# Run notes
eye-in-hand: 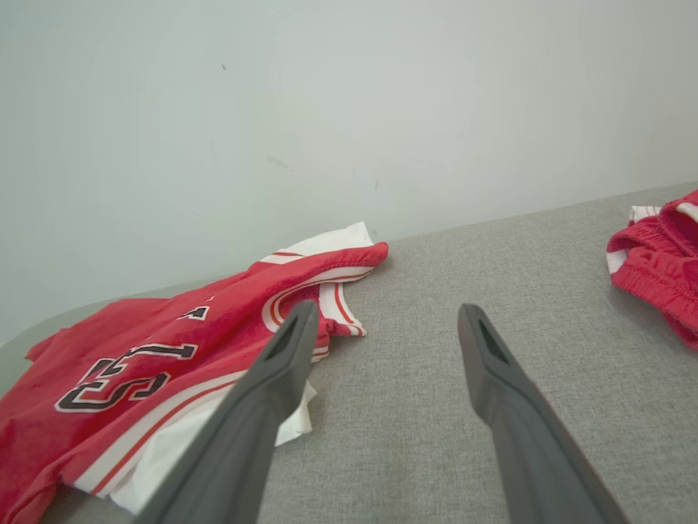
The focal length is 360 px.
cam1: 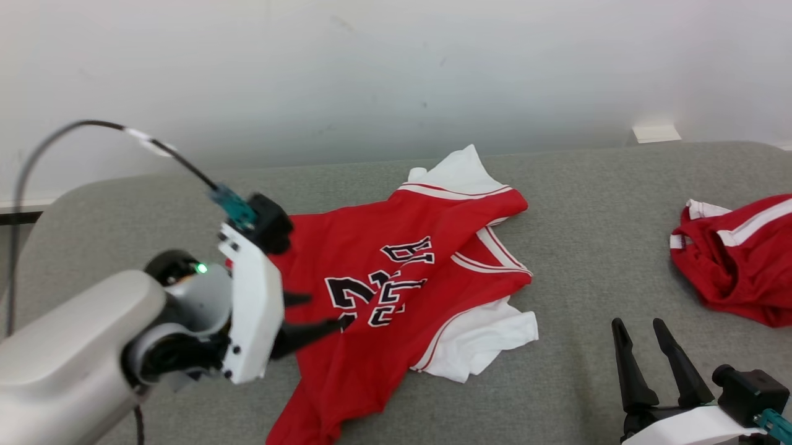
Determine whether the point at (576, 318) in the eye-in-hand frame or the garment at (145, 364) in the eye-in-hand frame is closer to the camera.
The point at (576, 318) in the eye-in-hand frame.
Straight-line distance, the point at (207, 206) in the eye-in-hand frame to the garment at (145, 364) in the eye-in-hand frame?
50.5 centimeters.
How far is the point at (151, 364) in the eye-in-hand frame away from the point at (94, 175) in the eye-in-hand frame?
61.7 centimeters.
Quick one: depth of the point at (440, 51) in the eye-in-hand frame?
50.9 centimeters.
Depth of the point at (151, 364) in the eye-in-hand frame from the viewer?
26.5 centimeters.
